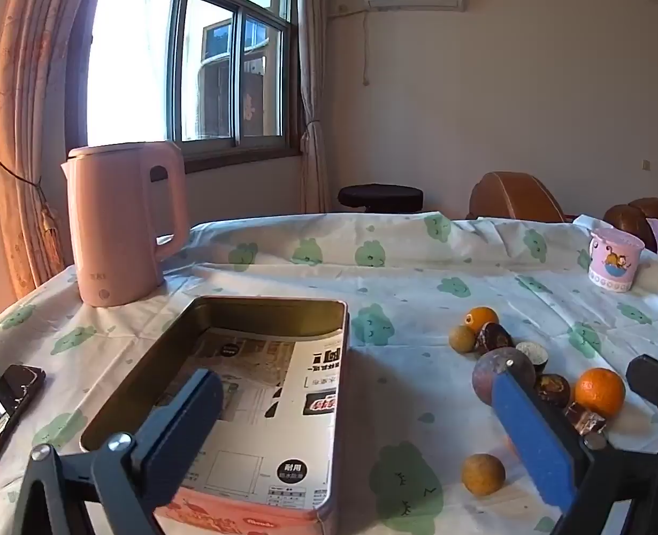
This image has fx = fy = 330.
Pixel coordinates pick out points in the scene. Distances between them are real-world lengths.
Point (465, 124) and point (397, 207) sit about 0.93 m from each other.
The depth at point (319, 309) is 0.30 m.
The camera's distance to point (379, 197) comes out to 2.09 m.
Point (152, 269) has a depth from the camera of 0.42 m.
Looking at point (396, 139) and point (397, 207), the one further back is point (396, 139).
